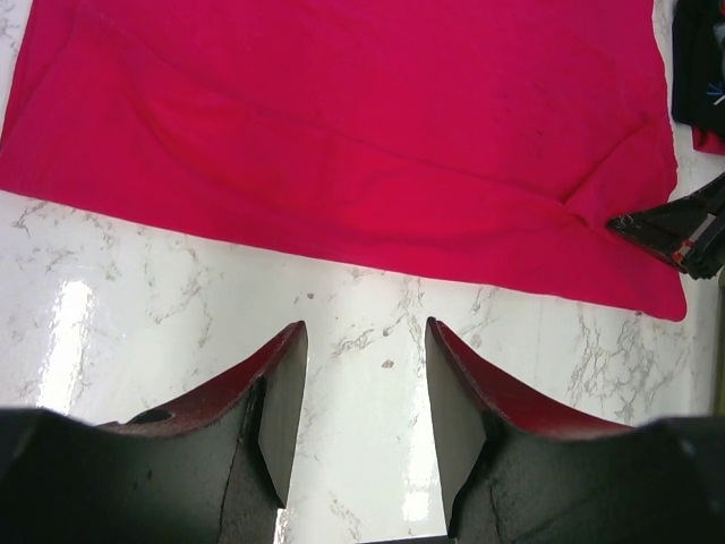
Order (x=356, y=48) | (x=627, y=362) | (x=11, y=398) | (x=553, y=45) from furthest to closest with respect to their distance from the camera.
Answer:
(x=627, y=362) → (x=553, y=45) → (x=356, y=48) → (x=11, y=398)

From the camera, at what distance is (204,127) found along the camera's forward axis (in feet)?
0.99

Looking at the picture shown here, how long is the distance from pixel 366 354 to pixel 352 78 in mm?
223

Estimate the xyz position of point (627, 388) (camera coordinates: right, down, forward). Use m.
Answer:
(0.293, 0.130, 0.499)

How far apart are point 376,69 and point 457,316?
0.731 feet

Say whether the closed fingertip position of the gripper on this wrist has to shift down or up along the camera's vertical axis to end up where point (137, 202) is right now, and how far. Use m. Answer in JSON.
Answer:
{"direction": "up", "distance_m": 0.064}

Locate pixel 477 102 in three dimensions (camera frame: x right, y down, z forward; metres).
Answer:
(0.103, -0.163, 0.419)

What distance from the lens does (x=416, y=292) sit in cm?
37.7

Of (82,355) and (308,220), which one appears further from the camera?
(308,220)

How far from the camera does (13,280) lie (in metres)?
0.25

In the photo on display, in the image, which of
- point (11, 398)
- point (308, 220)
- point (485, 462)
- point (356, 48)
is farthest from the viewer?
point (356, 48)

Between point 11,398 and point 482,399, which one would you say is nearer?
point 482,399

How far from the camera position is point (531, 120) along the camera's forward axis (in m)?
0.45

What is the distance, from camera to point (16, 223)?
0.835ft

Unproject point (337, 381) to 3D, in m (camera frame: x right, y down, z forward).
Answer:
(-0.024, 0.082, 0.339)

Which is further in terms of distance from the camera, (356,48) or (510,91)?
(510,91)

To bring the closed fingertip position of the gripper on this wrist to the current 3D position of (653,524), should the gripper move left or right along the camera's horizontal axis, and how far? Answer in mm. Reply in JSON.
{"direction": "right", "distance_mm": 25}

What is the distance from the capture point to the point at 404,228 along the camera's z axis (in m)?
0.37

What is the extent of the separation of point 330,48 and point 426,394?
0.29 meters

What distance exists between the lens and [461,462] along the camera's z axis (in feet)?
0.29

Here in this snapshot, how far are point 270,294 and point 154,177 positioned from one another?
10.8cm

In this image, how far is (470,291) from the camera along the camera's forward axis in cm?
40.3

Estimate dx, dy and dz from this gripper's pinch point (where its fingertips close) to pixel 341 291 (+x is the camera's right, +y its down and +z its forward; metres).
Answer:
(-0.020, -0.005, 0.196)

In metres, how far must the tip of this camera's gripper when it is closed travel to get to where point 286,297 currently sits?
0.18

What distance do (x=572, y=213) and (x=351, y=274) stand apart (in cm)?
26.5

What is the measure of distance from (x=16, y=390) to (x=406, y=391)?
10.30 inches

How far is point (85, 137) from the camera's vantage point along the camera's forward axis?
0.27 metres
